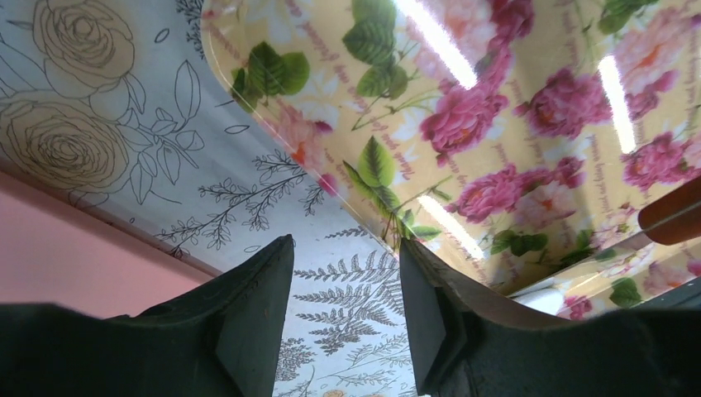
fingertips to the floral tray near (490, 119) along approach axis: 3.7 cm.
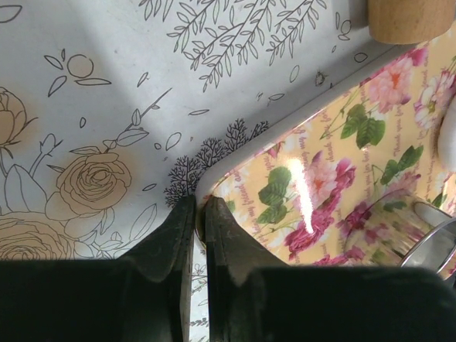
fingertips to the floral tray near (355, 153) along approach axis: 4.0 cm.
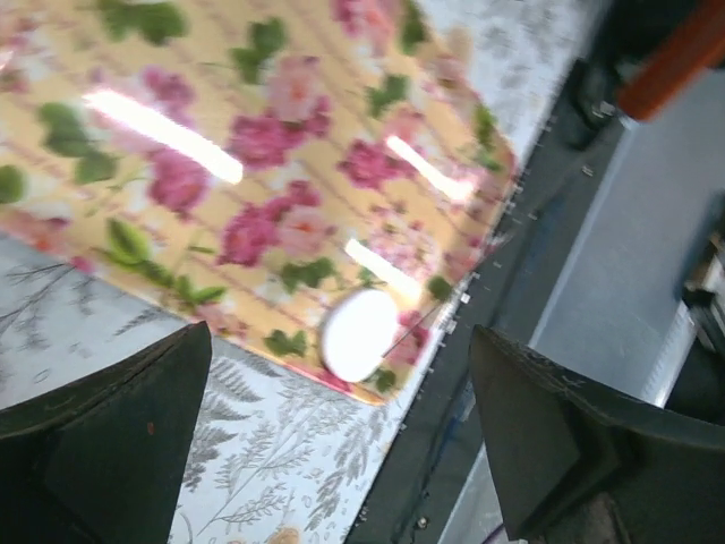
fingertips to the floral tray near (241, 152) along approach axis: 12.5 cm.
